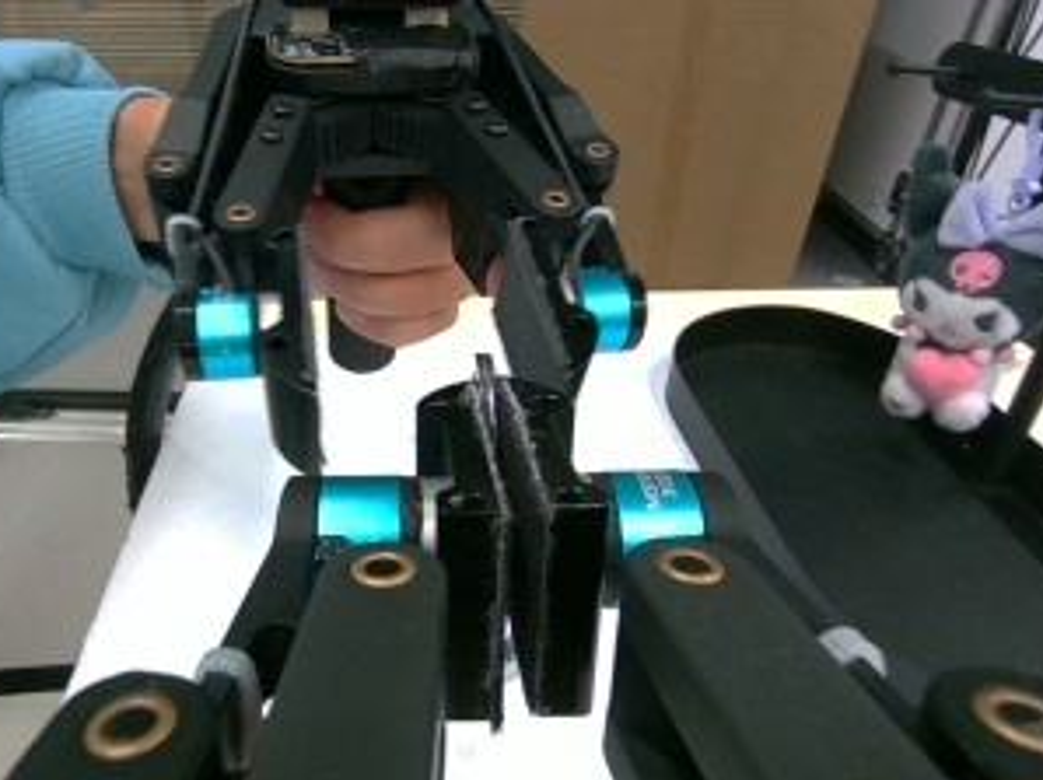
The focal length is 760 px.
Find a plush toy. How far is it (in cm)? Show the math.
Pixel: (988, 260)
Opposite edges: (941, 423), (997, 199)
Apparent size = √((997 - 941)² + (423 - 199)²) = 231 px
Physical size ≈ 10.7 cm
Depth = focal length · physical size / apparent size = 760 · 10.7 / 231 = 35.2 cm
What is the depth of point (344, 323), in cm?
24.7
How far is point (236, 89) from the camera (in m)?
0.172
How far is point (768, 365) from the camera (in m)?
0.483
